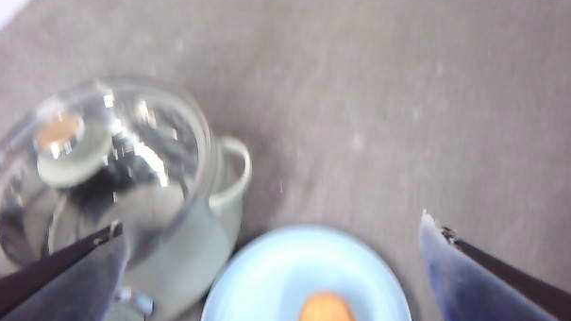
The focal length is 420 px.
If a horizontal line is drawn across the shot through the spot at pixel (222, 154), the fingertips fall below it.
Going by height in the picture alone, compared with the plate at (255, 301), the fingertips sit higher.
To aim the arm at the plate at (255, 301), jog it 2.1cm left and 23.2cm down.
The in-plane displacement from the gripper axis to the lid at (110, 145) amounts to 14.9cm left and 6.3cm down.
